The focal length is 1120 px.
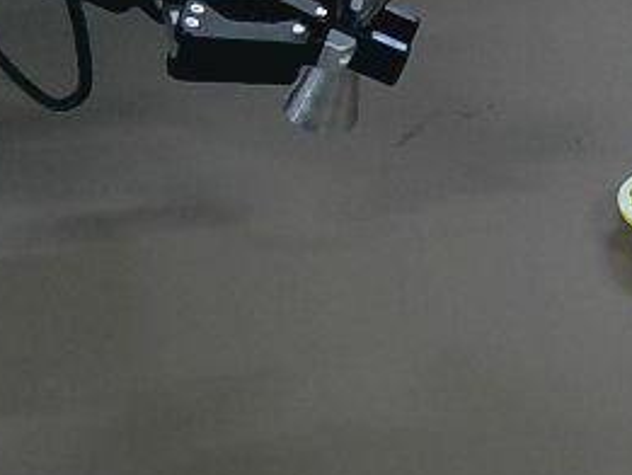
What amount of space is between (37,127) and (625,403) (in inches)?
16.15

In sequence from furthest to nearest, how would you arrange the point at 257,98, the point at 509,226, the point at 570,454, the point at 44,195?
1. the point at 257,98
2. the point at 44,195
3. the point at 509,226
4. the point at 570,454

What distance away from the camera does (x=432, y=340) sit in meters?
0.581

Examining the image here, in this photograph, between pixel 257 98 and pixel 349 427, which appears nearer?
pixel 349 427

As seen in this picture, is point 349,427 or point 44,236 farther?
point 44,236

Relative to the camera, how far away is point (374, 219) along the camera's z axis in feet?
2.143

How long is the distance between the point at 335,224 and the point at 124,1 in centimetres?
18.6

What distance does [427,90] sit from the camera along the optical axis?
740mm

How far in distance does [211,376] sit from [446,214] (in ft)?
0.558

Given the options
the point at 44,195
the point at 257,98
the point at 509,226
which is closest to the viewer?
the point at 509,226

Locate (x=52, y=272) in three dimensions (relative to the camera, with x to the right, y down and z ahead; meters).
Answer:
(-0.143, 0.020, 0.639)

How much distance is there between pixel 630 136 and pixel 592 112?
0.034 meters

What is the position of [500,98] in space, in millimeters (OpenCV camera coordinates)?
(120, -92, 729)

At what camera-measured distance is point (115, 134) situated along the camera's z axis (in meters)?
0.726

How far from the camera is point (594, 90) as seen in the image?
2.390ft

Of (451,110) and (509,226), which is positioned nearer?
(509,226)

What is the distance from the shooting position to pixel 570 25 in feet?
2.575

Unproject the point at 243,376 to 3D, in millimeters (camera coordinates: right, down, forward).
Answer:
(-36, 71, 574)

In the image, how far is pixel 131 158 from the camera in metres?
0.707

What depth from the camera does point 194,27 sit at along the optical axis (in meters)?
0.503

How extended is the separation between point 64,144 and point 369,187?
194 millimetres

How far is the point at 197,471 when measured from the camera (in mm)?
535

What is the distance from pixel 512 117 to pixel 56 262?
291 millimetres
